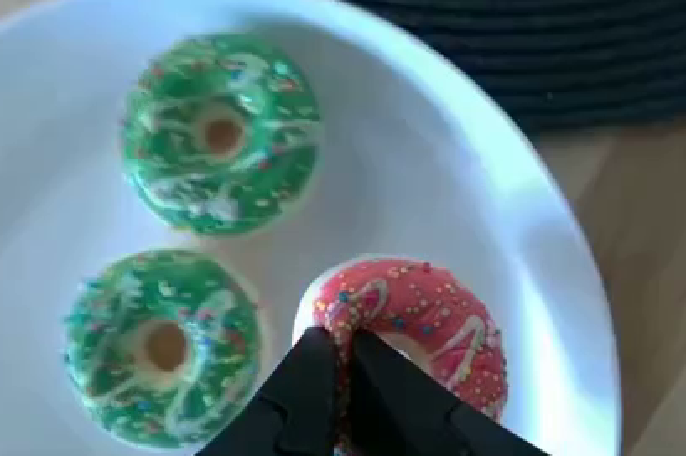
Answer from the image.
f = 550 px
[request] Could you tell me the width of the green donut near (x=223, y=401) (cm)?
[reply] Somewhere near 4.5cm.
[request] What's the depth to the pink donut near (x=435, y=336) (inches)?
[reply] Depth: 4.2in.
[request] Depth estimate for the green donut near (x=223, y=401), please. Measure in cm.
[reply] Depth: 12.6cm.
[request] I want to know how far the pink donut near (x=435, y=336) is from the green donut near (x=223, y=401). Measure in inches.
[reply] Approximately 2.0in.
